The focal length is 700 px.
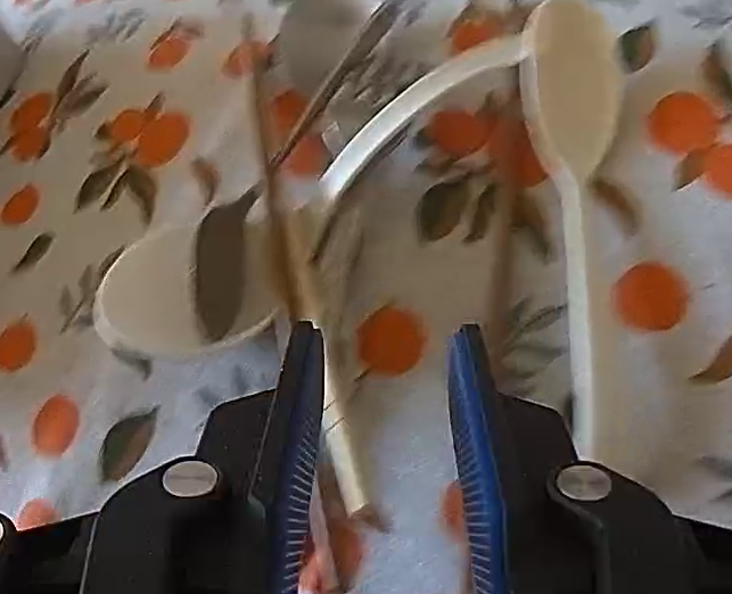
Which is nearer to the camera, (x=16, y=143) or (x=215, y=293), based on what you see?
(x=215, y=293)

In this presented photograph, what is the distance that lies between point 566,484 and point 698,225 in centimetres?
13.1

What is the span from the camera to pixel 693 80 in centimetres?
20.6

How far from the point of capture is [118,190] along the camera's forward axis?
0.251 meters

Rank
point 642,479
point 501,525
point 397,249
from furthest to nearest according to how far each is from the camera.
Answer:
point 397,249
point 642,479
point 501,525

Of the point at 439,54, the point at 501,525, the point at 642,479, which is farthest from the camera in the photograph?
the point at 439,54

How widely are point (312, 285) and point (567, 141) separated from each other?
8.7 cm

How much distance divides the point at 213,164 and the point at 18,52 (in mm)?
159

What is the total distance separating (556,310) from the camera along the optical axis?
0.606 ft

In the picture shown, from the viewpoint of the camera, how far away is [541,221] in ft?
0.651

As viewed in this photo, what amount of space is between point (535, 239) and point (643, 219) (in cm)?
3.2

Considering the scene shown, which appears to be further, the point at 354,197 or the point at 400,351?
the point at 354,197

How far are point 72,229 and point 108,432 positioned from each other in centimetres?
8.7

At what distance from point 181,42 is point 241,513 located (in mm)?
258

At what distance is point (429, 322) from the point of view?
193mm

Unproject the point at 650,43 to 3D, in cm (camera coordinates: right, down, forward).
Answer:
(10.0, -8.5, 21.8)

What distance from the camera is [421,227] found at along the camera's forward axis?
0.683 feet

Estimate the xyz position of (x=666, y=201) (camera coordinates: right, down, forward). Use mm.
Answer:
(87, -25, 190)

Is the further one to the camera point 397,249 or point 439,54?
point 439,54

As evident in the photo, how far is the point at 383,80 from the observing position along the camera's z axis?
0.240 m

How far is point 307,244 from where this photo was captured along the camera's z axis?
200 millimetres

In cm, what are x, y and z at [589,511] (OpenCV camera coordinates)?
(2.5, 2.5, 7.6)

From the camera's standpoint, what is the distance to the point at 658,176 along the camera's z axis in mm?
194
